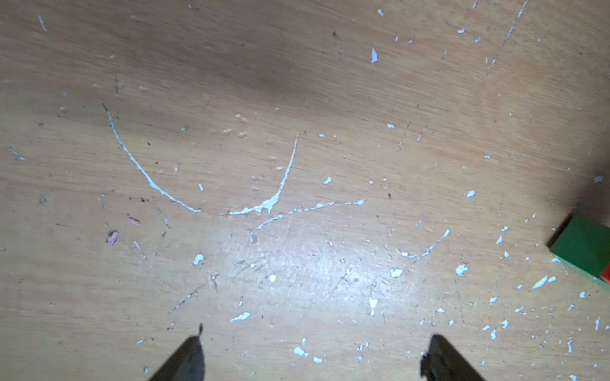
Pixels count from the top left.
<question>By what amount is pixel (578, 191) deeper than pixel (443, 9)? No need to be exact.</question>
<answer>5 cm.</answer>
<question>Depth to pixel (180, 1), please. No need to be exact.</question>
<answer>15 cm.</answer>
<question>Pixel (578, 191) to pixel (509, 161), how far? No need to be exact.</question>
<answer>7 cm.</answer>
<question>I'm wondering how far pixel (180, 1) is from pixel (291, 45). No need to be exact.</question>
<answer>6 cm.</answer>
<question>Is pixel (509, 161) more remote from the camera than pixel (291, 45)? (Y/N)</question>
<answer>Y.</answer>
